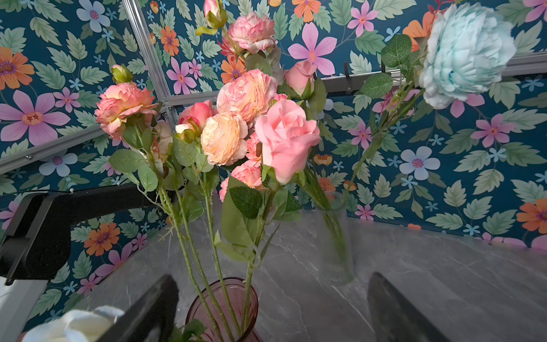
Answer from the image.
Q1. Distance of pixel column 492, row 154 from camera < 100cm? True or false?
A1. True

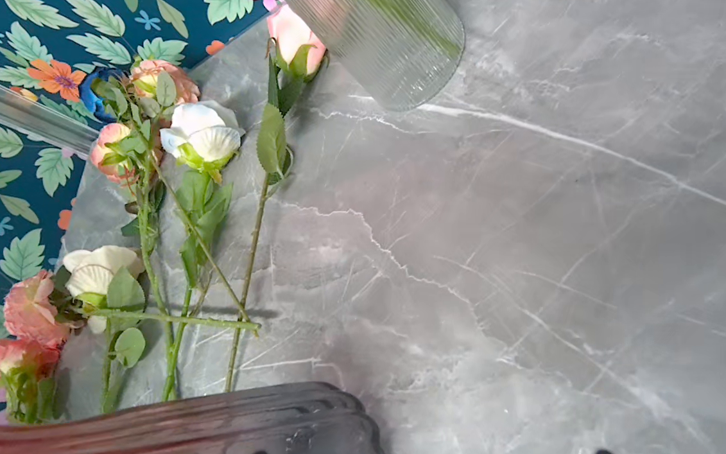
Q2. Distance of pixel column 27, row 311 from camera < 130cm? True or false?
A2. True

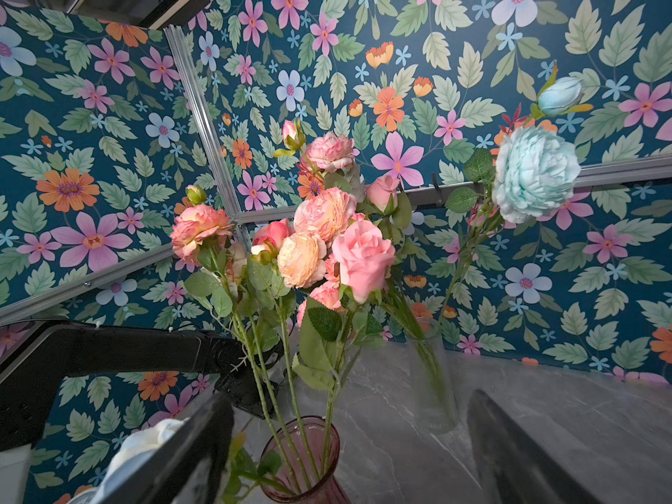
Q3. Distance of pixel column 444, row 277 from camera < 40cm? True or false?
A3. False

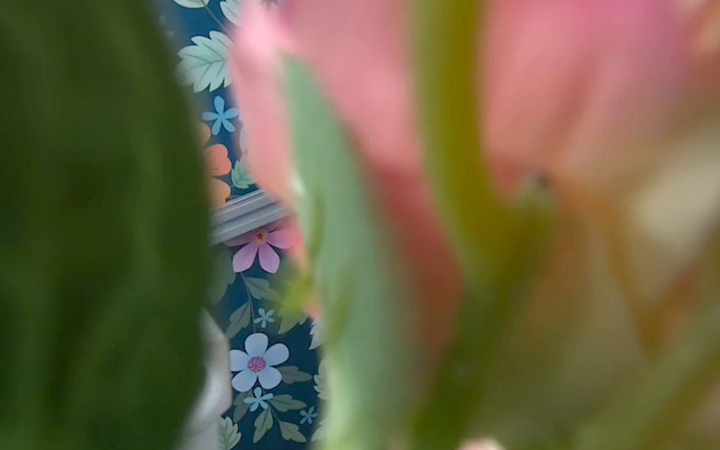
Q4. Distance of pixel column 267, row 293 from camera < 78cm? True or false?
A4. True

